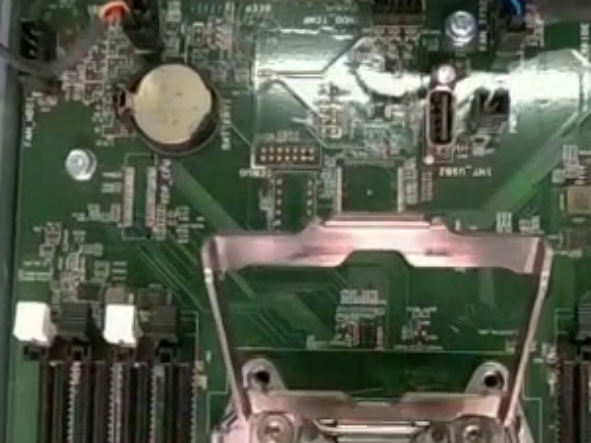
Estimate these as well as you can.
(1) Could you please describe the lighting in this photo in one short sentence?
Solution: The lighting is bright, with a strong white glare reflecting off the upper part of the scene.
(2) What's the camera's distance to pixel (134, 85)?
Solution: Around 19.6 centimeters.
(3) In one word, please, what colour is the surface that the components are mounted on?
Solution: Green
(4) Quick one: depth of the cpu cover at (372, 234)?
Solution: Somewhere near 12.9 centimeters.
(5) How far off is pixel (146, 418) from whoever took this picture?
Solution: I'd estimate 18.7 centimeters.
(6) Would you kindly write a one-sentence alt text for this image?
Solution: A close-up of a green circuit board with a round coin battery, black slots with white and black latches, and a raised metal frame.
(7) What is the distance between the camera and pixel (297, 122)?
Solution: Close to 19.6 centimeters.
